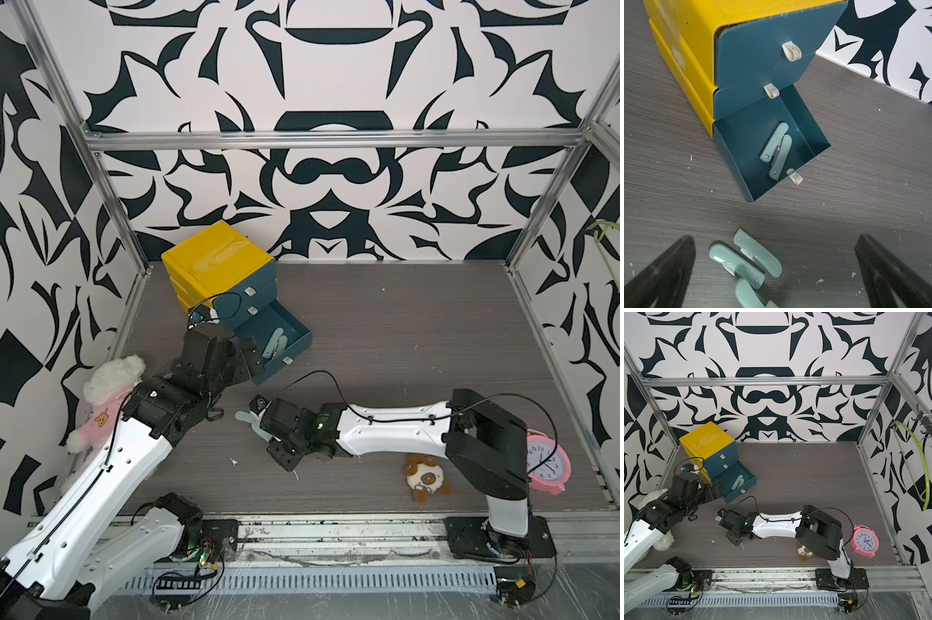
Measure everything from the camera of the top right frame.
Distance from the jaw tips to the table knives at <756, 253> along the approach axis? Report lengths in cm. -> 12 cm
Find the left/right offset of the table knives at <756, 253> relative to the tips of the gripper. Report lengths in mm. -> 26 mm left
